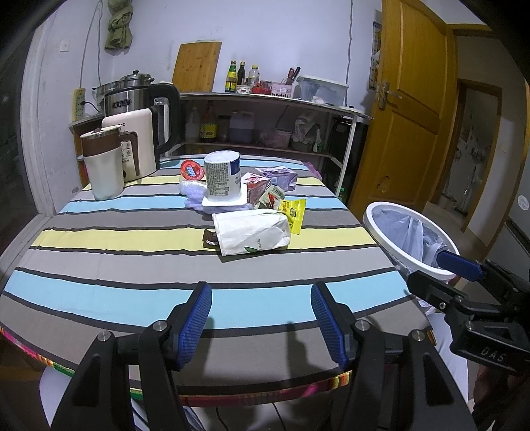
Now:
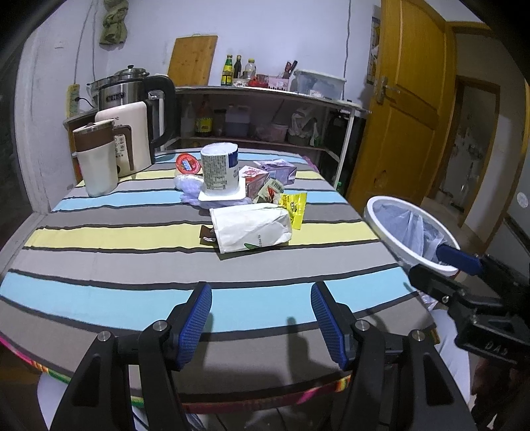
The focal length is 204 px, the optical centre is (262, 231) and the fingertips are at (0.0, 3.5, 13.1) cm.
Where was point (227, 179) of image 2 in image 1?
[229, 186]
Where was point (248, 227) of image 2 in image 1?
[248, 231]
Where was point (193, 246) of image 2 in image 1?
[196, 249]
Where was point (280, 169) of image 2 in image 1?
[281, 175]
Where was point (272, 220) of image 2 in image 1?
[271, 225]
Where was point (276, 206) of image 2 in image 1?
[276, 212]
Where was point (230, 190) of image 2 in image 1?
[232, 196]
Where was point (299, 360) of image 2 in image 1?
[298, 360]
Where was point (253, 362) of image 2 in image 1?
[252, 358]
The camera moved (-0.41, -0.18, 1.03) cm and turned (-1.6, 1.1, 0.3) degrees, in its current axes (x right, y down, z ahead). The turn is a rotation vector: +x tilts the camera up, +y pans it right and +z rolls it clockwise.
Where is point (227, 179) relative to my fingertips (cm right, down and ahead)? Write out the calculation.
In image 1: (229, 186)
Lens distortion: small
With the camera's turn undone = (229, 186) rotated by (1.6, -1.1, -0.3) degrees = (224, 180)
Parallax in x = 224 − 227 = -3 px, too small to triangulate
Estimated depth ≈ 24.3 cm
Right of the camera ≈ -4.3 cm
Down from the camera ≈ -6.4 cm
Offset = (right, down, depth) − fingertips = (-4.3, -6.4, 24.3) − (0.0, 3.5, 13.1) = (-4.3, -9.9, 11.2) cm
Between the fingers? no
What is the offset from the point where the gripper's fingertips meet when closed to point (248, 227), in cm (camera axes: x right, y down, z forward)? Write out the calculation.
In image 1: (248, 231)
Lens distortion: small
With the camera's turn undone = (248, 231) rotated by (1.6, -1.1, -0.3) degrees = (244, 225)
Parallax in x = 244 − 248 = -4 px, too small to triangulate
Estimated depth ≈ 20.7 cm
Right of the camera = (x − centre x) × depth ÷ focal length = (248 − 262) × 20.7 ÷ 204 = -1.4 cm
Down from the camera = (y − centre y) × depth ÷ focal length = (227 − 231) × 20.7 ÷ 204 = -0.4 cm
Offset = (right, down, depth) − fingertips = (-1.4, -0.4, 20.7) − (0.0, 3.5, 13.1) = (-1.4, -3.9, 7.6) cm
Between the fingers? no
